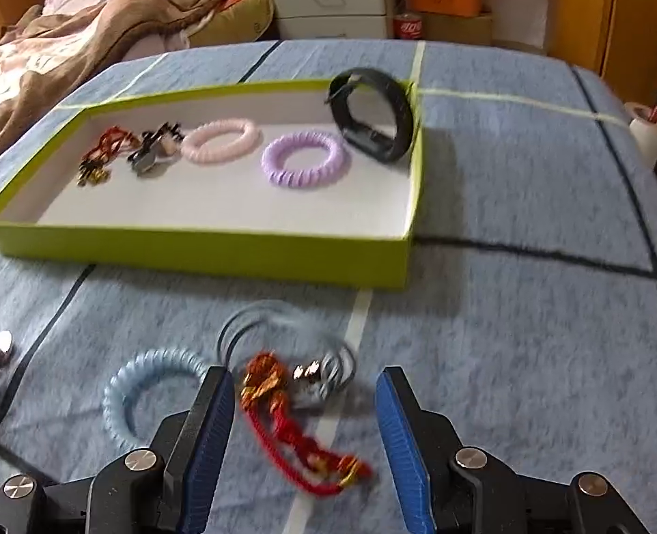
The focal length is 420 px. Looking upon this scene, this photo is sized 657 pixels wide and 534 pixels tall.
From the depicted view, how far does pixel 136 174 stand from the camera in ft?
0.887

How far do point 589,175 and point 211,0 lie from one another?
1256 millimetres

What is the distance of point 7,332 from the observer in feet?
0.610

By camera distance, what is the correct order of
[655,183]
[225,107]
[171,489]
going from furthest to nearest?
[225,107]
[655,183]
[171,489]

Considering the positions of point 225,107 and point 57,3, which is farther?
point 57,3

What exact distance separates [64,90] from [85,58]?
0.141 meters

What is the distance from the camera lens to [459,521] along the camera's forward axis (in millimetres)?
64

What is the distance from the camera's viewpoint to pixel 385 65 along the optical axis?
34.6 centimetres

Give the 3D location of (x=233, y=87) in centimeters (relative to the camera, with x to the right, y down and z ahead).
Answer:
(-6.7, -13.1, 28.1)

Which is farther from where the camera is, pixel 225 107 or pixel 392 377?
pixel 225 107

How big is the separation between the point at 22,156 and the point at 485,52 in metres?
0.478

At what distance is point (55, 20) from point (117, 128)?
5.722 feet

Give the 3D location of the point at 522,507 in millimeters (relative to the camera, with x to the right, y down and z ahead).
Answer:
(36, 43, 62)

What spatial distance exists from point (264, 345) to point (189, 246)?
0.187 ft

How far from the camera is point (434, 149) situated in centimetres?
25.5

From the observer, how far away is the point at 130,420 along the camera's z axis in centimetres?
15.4

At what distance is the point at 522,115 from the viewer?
0.908 ft

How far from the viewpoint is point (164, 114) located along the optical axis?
30.1 cm

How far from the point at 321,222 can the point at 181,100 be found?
17.0 cm

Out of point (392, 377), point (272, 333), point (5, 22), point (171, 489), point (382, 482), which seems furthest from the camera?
point (5, 22)

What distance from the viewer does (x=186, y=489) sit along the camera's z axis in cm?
6.9

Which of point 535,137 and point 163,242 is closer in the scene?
point 163,242

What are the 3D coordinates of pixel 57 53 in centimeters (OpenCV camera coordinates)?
(-78.7, -64.0, 93.1)
